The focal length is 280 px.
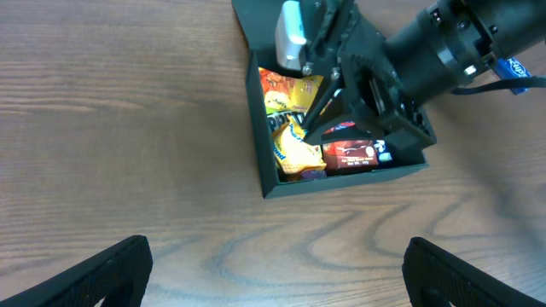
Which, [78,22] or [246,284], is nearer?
[246,284]

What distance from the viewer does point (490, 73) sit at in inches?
20.72

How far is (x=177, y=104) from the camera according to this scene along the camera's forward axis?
39.2cm

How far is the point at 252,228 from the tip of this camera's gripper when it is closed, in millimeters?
269

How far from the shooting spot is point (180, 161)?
366 millimetres

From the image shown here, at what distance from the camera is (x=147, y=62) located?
1.328 feet

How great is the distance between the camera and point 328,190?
0.391m

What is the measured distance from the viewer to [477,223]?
417 mm

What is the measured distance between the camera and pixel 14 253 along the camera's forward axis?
30.0 centimetres

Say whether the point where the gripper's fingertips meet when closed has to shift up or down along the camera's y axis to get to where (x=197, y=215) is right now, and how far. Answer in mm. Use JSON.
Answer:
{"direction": "down", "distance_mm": 43}

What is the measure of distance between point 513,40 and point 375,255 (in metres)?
0.294

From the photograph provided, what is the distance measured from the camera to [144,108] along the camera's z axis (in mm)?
381

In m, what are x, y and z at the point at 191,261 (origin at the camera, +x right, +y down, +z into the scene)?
(-0.101, 0.128, 0.330)

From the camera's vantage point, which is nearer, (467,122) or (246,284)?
(246,284)

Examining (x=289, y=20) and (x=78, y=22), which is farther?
(x=78, y=22)

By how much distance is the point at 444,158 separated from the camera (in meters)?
0.445

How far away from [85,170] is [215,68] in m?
0.224

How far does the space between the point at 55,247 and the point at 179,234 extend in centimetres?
13.4

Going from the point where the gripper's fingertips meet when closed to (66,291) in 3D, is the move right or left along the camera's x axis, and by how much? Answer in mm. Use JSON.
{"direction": "left", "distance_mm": 44}

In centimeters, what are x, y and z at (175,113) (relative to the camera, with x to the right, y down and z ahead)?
(-14.0, -5.6, 38.6)

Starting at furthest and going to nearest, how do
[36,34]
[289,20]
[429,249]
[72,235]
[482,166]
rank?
[482,166] → [36,34] → [72,235] → [289,20] → [429,249]

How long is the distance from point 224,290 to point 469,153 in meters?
0.437

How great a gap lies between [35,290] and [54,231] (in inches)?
13.04

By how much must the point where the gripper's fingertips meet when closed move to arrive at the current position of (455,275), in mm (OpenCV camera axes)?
(46, -3, -26)

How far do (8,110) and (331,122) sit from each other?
404mm

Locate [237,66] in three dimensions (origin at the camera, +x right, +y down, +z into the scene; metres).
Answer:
(-0.059, -0.137, 0.431)

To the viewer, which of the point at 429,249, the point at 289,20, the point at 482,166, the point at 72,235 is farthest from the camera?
the point at 482,166
